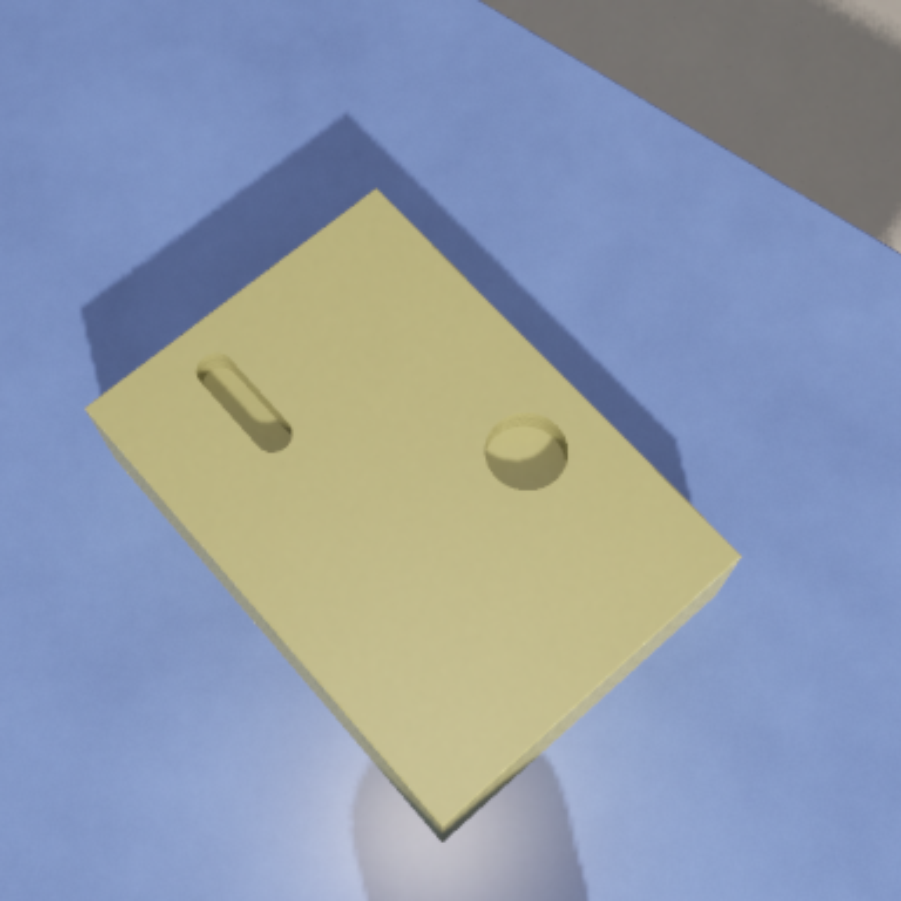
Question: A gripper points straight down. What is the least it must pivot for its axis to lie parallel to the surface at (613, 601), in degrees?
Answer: About 90 deg.

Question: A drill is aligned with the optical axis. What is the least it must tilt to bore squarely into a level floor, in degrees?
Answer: About 21 deg.

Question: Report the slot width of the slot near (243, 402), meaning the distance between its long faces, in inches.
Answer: About 0.5 inches.

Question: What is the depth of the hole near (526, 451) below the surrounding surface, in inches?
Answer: About 0.4 inches.

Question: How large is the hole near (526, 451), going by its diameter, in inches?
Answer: About 1.0 inches.

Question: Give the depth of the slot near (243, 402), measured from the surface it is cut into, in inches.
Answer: About 0.4 inches.

